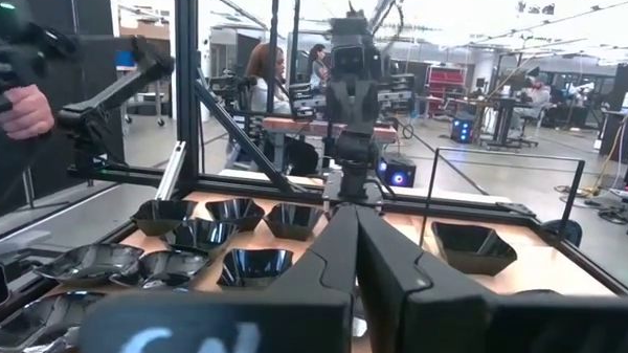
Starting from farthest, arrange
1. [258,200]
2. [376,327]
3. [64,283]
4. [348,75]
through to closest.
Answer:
1. [258,200]
2. [348,75]
3. [64,283]
4. [376,327]

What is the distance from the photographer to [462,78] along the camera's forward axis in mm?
3706

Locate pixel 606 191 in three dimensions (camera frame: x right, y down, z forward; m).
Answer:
(2.590, 0.131, 2.901)

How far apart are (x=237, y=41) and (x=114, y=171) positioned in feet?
10.158

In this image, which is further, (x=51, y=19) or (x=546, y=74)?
(x=546, y=74)

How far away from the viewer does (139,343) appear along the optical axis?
0.035 meters

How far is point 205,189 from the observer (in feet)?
2.278

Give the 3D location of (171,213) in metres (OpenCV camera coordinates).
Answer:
(-0.230, 0.059, 0.550)

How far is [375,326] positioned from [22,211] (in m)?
2.551

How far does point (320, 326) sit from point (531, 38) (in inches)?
177.38

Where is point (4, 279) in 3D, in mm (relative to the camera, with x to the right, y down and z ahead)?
(-301, 100, 335)

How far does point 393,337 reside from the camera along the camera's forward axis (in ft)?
0.227

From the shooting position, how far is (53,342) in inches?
11.57

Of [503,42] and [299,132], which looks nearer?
[299,132]

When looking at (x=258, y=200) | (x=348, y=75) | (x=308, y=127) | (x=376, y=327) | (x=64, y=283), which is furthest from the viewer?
(x=308, y=127)

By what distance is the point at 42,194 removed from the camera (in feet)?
6.865

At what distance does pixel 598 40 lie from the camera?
137.88 inches

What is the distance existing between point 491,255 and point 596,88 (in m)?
4.409

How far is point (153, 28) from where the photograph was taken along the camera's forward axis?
3645 mm

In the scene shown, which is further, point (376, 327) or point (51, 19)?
point (51, 19)

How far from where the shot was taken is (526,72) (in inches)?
142.61

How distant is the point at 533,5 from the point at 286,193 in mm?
4111

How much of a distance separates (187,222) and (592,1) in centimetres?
467.4
